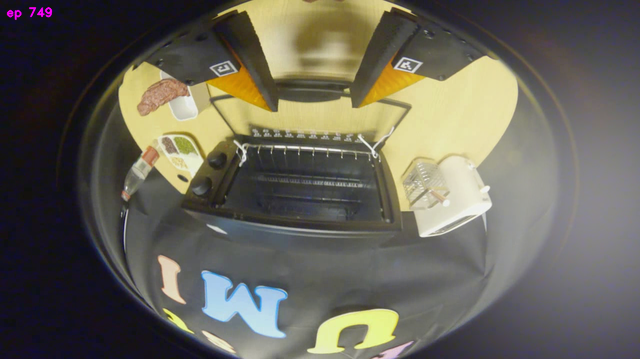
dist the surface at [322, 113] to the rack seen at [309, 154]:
9.3 cm.
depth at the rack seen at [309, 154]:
31.0 cm.
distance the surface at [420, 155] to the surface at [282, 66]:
36.8 cm.
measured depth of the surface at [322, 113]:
26.9 cm.
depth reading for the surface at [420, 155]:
33.7 cm.
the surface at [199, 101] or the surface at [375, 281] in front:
The surface at [199, 101].
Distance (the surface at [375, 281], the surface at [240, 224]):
49.5 cm.
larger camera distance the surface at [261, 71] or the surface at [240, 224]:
The surface at [240, 224].
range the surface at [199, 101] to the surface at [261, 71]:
22.4 cm.
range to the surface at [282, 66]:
18.8 cm.
